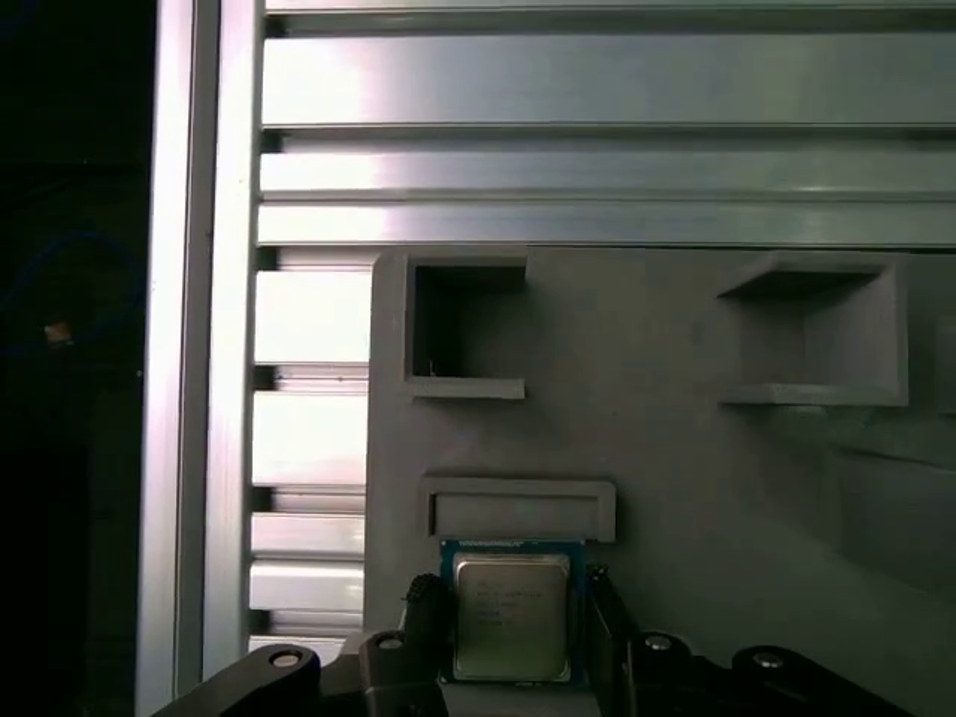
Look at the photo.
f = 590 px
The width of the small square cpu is 0.030 m.
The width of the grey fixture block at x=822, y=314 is 0.047 m.
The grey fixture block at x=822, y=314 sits 0.171 m from the camera.
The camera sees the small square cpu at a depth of 0.145 m.
